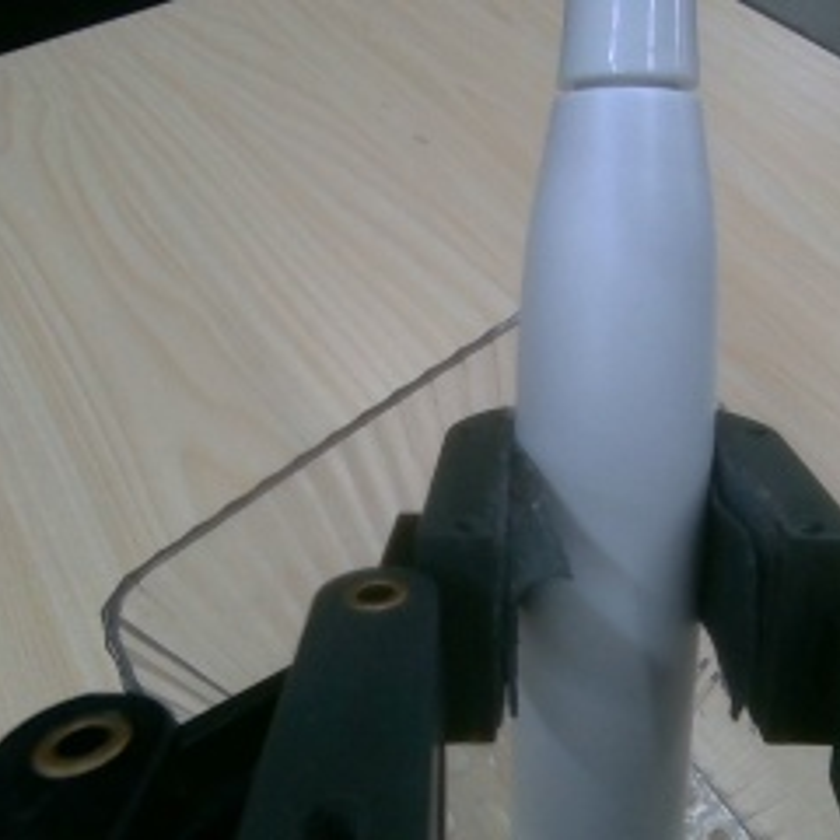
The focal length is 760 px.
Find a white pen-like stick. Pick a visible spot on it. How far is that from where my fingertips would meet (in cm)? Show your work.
Where the fingertips would meet: at (593, 478), depth ≈ 11.2 cm
White pen-like stick: at (614, 407), depth ≈ 8.5 cm
Ahead = object depth - fingertip depth = 8.5 - 11.2 = -2.7 cm
Right of the fingertips ≈ 0.0 cm
Down from the fingertips ≈ -1.0 cm
Total distance = √(ahead² + right² + down²) = √((-2.7)² + 0.0² + (-1.0)²) = 2.9 cm
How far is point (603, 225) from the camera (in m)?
0.083
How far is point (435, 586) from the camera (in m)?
0.071
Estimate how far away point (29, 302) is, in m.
0.286
